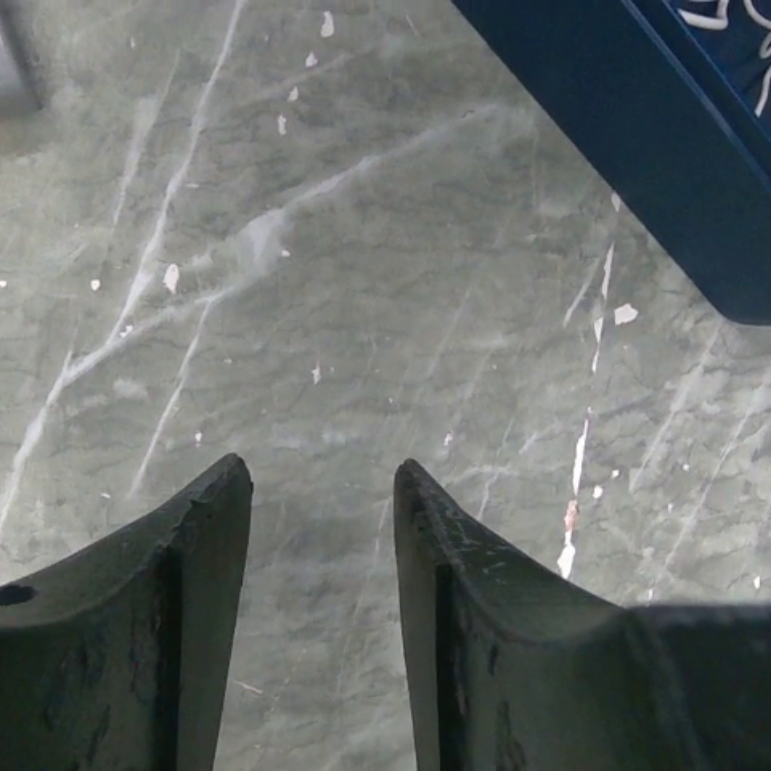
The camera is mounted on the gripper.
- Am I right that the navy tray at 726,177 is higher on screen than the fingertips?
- Yes.
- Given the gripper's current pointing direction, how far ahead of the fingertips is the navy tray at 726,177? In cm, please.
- 7.9 centimetres.
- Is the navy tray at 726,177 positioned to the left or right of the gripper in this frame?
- Right.
